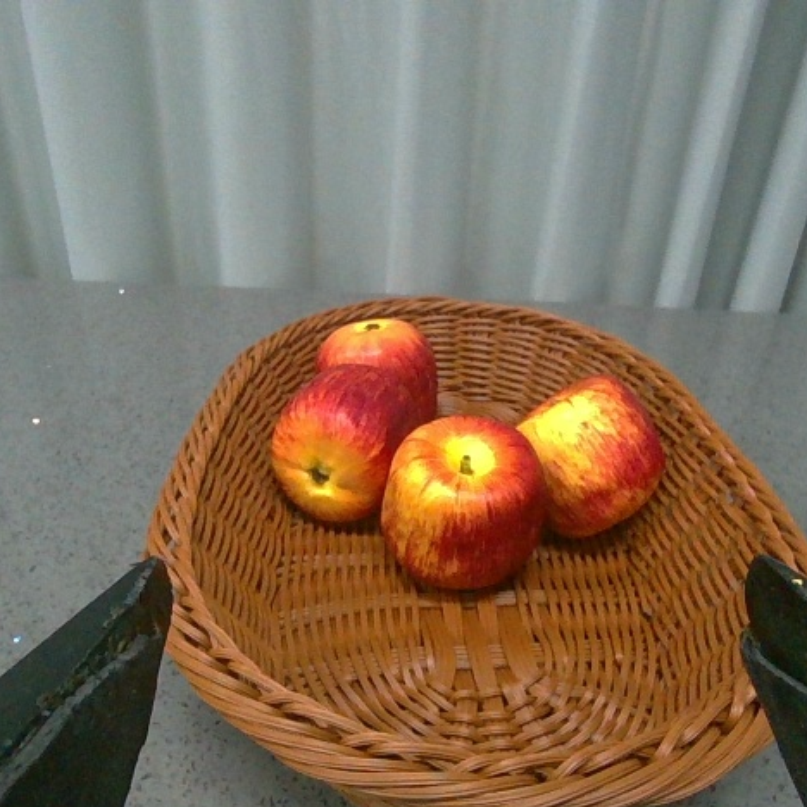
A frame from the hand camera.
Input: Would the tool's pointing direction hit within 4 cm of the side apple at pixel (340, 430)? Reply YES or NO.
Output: NO
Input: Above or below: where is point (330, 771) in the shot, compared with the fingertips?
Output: below
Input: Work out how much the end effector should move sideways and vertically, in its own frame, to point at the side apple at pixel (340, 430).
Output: 2.7 cm to the left; 8.3 cm down
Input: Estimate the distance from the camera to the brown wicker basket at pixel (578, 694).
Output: 25.0 cm
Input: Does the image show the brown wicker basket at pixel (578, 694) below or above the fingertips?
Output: below
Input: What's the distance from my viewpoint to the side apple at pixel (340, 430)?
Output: 30.0 cm
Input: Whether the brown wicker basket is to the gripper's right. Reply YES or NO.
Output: YES
